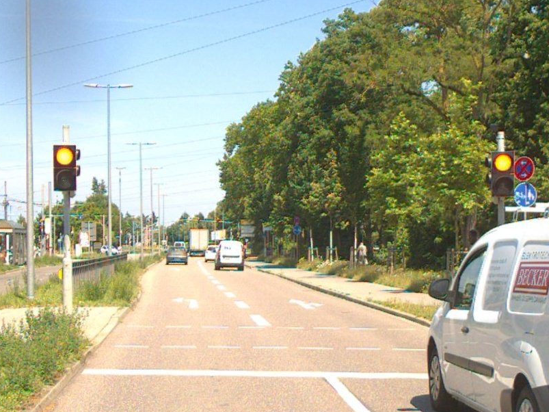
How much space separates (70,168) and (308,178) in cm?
5293

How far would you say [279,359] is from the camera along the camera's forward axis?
1501cm

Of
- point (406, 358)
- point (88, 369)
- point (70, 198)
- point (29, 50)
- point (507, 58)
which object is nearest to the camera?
point (88, 369)

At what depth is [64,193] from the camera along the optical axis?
724 inches

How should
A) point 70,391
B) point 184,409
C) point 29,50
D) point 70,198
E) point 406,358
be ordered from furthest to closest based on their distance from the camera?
1. point 29,50
2. point 70,198
3. point 406,358
4. point 70,391
5. point 184,409

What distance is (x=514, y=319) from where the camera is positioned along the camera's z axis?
8.11m

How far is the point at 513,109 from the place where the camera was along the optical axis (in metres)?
49.7

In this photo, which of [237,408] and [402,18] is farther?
[402,18]

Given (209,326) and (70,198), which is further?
(209,326)

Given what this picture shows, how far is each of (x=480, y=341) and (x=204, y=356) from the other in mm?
6704

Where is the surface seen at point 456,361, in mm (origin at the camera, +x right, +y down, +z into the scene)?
(1646, 1347, 10028)

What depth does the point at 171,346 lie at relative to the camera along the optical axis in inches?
654

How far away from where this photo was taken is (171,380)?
1252 cm

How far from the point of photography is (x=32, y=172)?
26.3 m

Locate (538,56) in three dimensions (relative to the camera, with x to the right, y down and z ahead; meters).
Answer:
(11.61, -6.26, 49.27)

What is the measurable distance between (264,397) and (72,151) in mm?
8348

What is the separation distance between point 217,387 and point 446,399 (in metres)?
2.66

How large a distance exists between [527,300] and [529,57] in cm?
4471

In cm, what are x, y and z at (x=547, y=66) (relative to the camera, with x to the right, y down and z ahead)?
(1176, -570, 4825)

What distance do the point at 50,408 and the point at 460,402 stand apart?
12.7ft

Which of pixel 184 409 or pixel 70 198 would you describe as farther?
pixel 70 198

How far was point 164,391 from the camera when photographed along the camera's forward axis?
452 inches

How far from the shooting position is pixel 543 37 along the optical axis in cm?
4864
